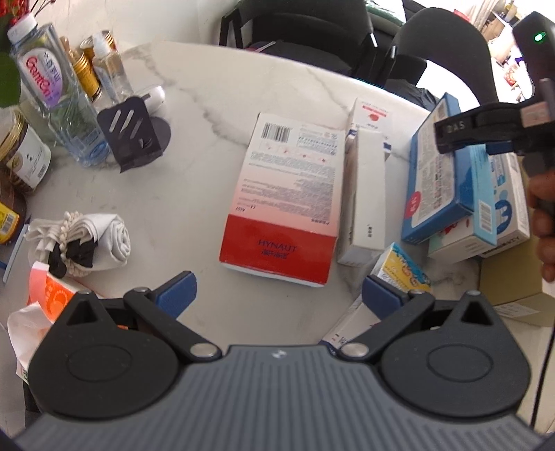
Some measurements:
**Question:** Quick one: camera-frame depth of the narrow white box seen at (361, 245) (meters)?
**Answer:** Maybe 0.211 m.

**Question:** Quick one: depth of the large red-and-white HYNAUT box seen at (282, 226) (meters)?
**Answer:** Maybe 0.230 m.

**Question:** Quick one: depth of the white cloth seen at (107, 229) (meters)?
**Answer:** Maybe 0.206 m.

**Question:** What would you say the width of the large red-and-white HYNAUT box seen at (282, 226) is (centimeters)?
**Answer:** It measures about 10.0 cm.

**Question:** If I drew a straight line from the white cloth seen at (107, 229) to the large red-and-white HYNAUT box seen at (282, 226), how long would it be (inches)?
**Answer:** Best guess: 6.6 in.

